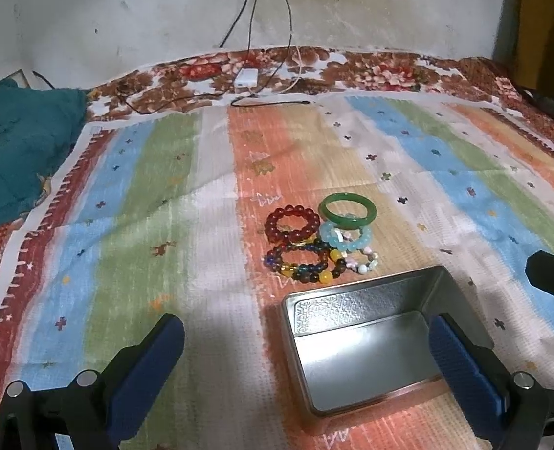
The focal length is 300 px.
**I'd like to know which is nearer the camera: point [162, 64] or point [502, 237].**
Point [502, 237]

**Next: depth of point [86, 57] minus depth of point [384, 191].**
About 39.4 cm

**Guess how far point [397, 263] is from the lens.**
About 31.7 cm

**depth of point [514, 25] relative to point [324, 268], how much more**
About 57.1 cm

